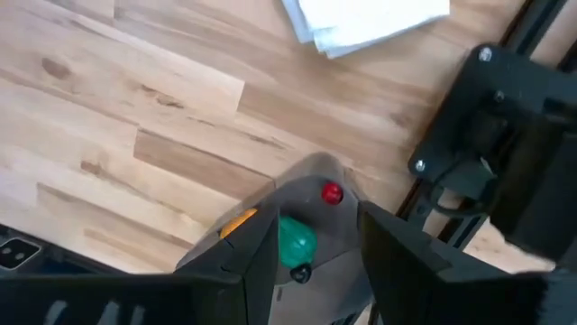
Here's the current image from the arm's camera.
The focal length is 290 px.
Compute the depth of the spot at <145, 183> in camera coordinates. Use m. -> Around 0.354 metres
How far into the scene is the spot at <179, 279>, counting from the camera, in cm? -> Around 3.5 centimetres
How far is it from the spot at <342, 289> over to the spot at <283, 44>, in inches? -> Around 11.8 inches
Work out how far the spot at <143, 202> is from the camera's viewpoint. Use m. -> Around 0.365 metres
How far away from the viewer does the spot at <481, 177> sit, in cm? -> Around 27.2 centimetres
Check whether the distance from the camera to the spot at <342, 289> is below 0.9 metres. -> Yep
